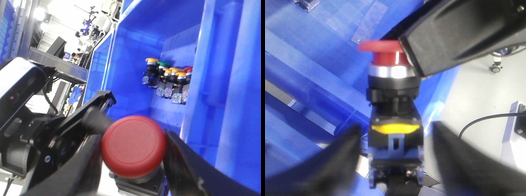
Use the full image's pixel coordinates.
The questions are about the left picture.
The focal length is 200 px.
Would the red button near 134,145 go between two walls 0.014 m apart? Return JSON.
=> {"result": false}
